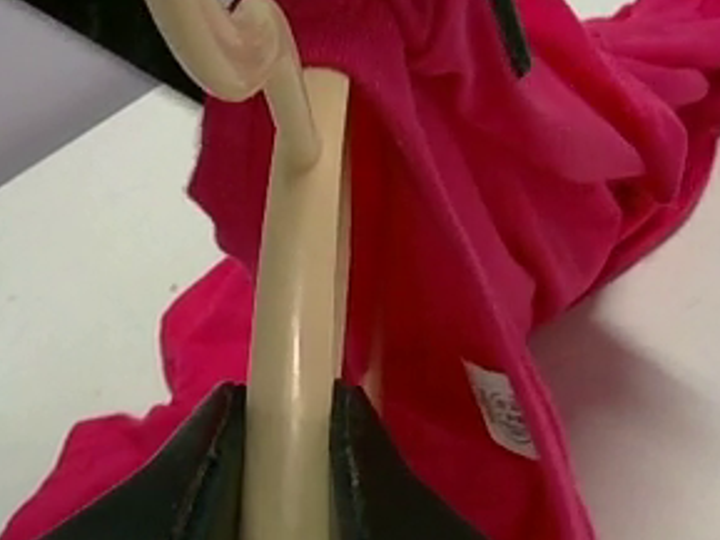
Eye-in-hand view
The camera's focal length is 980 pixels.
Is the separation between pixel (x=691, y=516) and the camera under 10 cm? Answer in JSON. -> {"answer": false}
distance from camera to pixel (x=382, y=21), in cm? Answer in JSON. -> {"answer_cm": 17.8}
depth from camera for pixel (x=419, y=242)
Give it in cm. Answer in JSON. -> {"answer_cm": 19.6}
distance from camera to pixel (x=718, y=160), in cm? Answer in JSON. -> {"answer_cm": 47.7}
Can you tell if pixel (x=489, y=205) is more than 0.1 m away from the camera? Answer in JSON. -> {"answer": true}
